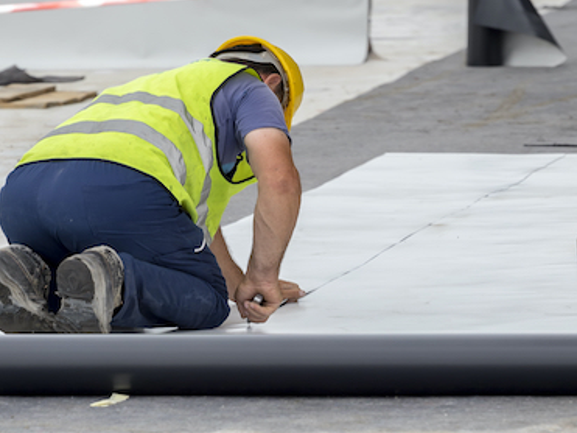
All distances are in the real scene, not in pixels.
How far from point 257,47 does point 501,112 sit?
31.4 feet

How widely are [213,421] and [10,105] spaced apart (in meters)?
13.5

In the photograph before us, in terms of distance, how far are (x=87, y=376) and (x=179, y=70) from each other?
4.85 feet

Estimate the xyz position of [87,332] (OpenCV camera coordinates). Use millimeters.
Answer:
(-505, 292, 6839)

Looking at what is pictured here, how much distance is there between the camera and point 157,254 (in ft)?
23.8

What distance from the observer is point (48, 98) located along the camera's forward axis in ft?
64.6

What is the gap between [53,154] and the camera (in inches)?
282

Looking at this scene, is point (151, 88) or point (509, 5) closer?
point (151, 88)

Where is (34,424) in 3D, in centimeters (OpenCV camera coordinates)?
(-55, 45, 591)

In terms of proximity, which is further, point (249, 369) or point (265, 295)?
point (265, 295)

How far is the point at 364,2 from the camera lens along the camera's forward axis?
2311 centimetres

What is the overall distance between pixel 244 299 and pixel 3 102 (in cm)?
1203

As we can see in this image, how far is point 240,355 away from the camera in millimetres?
6092

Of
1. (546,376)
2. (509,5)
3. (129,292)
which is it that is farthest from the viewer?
(509,5)

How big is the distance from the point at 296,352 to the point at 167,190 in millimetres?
1195

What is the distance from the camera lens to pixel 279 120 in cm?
720

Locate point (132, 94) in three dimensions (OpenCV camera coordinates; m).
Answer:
(-0.43, -0.33, 7.46)

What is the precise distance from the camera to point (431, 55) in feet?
79.3

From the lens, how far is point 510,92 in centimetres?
1892

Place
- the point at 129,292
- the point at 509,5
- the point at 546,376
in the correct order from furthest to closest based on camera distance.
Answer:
the point at 509,5 → the point at 129,292 → the point at 546,376

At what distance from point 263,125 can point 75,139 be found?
1.66ft

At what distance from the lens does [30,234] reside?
7.18 meters

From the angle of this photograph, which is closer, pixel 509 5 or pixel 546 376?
pixel 546 376
